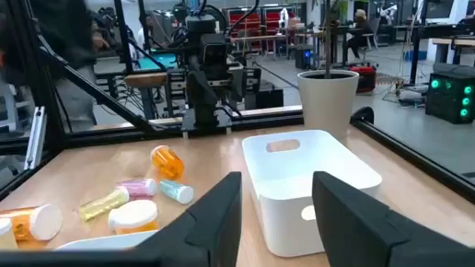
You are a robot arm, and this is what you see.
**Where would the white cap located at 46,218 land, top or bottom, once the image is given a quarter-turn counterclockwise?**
Bottom.

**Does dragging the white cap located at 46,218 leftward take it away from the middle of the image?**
Yes.

